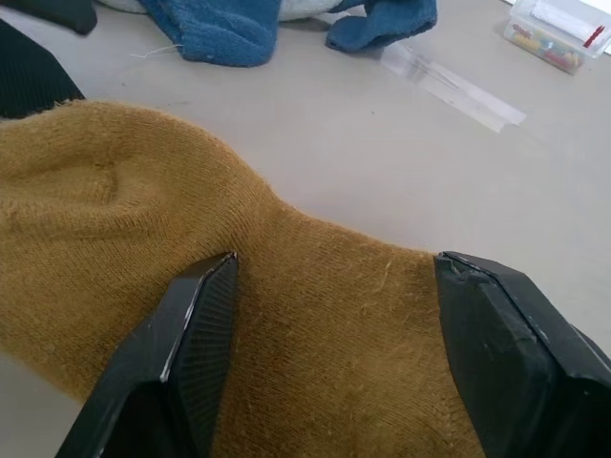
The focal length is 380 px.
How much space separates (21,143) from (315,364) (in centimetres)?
9.4

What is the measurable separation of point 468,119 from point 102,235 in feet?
0.768

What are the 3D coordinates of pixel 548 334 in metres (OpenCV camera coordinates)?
(0.041, 0.017, 0.061)

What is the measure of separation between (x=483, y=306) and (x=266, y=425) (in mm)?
53

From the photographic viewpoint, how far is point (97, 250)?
0.090 m

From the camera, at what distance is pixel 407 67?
27.5cm

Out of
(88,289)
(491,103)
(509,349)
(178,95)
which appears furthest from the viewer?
(491,103)

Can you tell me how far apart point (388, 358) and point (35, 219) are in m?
0.091

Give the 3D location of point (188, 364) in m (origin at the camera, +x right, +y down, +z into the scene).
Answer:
(-0.018, 0.023, 0.062)

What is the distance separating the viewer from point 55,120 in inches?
3.94

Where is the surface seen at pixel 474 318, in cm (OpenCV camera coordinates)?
(3.5, 1.8, 7.5)

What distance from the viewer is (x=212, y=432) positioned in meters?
0.070

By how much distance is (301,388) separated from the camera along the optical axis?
88 mm

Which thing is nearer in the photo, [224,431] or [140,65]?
[224,431]

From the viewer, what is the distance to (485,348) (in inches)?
2.73

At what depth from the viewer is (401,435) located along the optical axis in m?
0.081

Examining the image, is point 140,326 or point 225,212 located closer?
point 140,326

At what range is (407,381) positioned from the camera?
8.9 cm

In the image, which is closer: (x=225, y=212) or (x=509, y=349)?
(x=509, y=349)

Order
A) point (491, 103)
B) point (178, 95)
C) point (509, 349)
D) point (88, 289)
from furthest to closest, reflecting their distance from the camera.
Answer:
point (491, 103) > point (178, 95) > point (88, 289) > point (509, 349)

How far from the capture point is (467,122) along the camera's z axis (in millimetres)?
243

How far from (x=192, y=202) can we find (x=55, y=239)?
3.3 cm

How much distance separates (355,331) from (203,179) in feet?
0.185
